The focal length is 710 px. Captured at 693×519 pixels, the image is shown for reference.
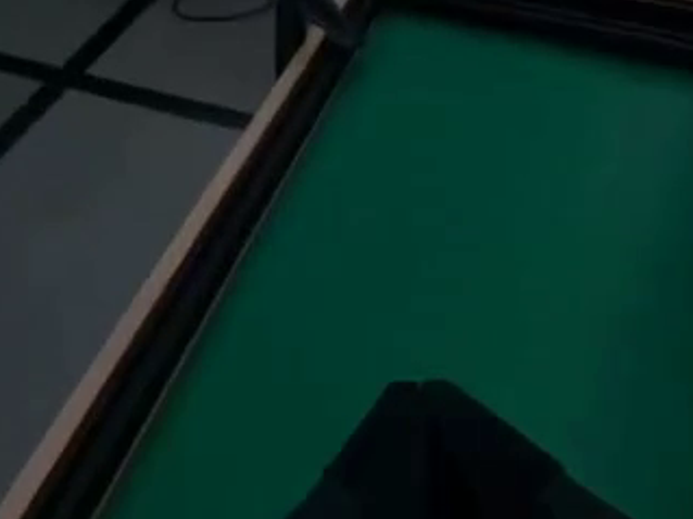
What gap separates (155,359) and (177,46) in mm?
1792

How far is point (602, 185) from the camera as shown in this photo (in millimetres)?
446

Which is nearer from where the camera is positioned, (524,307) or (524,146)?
(524,307)

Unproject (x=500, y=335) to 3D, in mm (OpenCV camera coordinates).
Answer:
(81, 40, 370)

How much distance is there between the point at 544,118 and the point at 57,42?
183.6cm

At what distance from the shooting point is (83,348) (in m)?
1.337

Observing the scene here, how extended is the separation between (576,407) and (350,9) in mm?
355

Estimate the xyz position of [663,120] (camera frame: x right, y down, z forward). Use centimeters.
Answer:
(21.9, -9.6, 48.8)

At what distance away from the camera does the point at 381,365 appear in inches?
14.06

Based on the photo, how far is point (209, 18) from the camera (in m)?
2.072

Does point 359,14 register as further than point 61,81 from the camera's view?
No

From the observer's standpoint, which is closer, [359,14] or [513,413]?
[513,413]

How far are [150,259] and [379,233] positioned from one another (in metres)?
1.151

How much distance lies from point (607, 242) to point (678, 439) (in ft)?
0.418

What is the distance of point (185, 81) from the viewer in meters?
1.877

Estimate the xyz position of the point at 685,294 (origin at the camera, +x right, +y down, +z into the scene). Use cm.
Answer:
(19.0, 2.0, 39.2)

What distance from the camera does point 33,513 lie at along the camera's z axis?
29.3 centimetres

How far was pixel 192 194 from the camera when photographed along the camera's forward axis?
160.5 cm

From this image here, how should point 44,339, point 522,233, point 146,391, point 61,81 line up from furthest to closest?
point 61,81 > point 44,339 > point 522,233 > point 146,391

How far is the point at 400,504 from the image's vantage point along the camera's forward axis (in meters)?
0.065

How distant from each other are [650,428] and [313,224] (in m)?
0.214

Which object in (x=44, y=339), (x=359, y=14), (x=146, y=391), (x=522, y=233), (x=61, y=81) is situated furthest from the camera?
(x=61, y=81)

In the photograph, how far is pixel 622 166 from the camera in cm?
45.9
